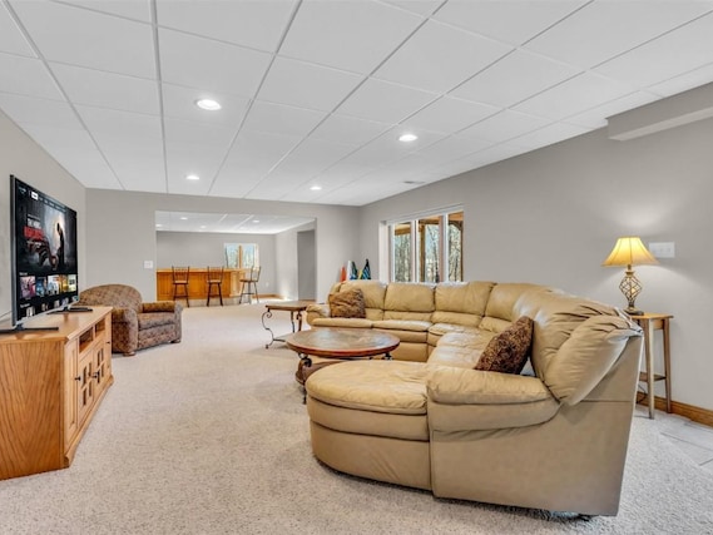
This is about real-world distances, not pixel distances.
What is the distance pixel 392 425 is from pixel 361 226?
20.5ft

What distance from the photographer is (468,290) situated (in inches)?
177

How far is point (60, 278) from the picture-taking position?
116 inches

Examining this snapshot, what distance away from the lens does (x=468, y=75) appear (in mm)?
2544

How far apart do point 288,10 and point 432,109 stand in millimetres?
1574

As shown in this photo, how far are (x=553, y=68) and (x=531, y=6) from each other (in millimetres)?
746

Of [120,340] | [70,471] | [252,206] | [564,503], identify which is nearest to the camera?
[564,503]

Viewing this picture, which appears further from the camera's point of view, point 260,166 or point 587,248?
point 260,166

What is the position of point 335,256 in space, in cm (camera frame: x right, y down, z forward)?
(-45, -23, 775)

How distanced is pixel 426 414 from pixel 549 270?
2.93 meters

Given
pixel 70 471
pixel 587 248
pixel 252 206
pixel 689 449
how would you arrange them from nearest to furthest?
pixel 70 471
pixel 689 449
pixel 587 248
pixel 252 206

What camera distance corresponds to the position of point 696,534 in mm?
1673

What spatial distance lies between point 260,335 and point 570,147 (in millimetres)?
4904

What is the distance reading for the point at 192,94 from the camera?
2.69 meters

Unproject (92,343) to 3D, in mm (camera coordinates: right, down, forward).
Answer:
(-1974, 570, 2738)

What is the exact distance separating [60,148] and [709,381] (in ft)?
20.2

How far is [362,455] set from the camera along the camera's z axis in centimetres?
195

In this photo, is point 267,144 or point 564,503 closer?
point 564,503

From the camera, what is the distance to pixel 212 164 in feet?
15.1

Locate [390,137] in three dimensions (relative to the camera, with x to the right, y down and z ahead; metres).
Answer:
(0.33, -1.28, 3.74)

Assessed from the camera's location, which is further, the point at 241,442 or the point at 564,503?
the point at 241,442

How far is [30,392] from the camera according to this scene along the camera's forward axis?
6.57 feet

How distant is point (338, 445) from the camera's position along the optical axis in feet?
6.57
